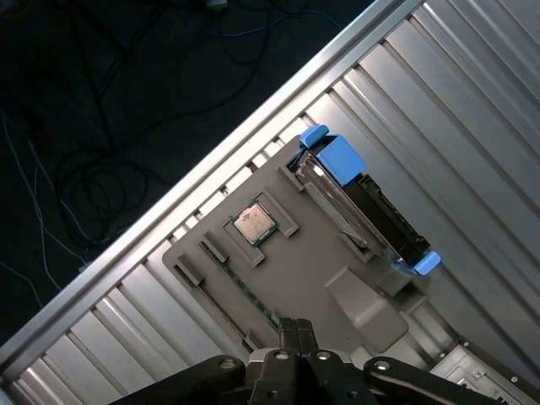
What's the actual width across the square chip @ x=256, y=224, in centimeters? 3
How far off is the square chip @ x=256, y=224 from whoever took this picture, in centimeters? 35
